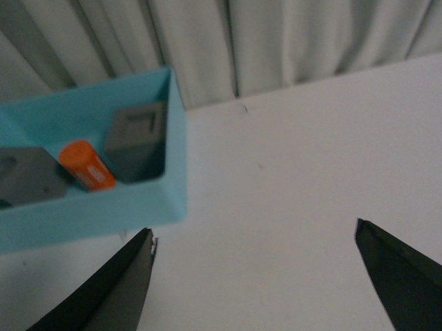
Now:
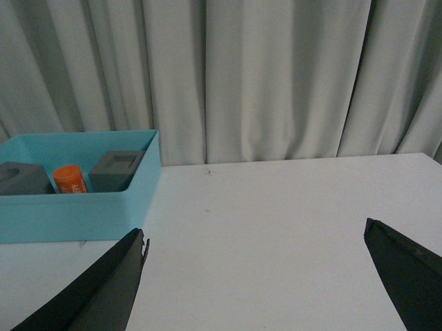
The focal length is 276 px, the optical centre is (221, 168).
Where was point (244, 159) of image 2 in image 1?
[286, 82]
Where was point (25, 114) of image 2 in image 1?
out of view
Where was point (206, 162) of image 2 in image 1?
[237, 93]
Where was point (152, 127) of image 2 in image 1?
[162, 60]
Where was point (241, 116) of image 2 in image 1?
[282, 26]
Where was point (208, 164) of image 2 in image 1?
[242, 98]
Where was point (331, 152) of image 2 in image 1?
[399, 52]
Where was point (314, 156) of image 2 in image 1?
[375, 62]
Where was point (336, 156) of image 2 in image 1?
[405, 56]
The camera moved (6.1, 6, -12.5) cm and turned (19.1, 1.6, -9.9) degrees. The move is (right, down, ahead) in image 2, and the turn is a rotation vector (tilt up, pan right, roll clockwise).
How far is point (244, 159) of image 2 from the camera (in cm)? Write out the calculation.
Same point in image 1: (286, 82)
Lens distortion: small
Without the rotation = (286, 82) rotated by (-19.1, -1.6, 9.9) degrees = (281, 188)
Shift in x = 281 - 244 = 37 px
Pixels from centre = 281 - 221 = 60 px
Depth = (focal length * move right - pixels from centre * move ahead) / shift = (276 * 6.1 - 60 * (-12.5)) / 37 = (1683.6 - (-750)) / 37 = 2433.6 / 37 = 65.8 cm
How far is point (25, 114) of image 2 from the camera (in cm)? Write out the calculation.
Same point in image 1: out of view, so can't triangulate
Estimated depth ≈ 57.2 cm
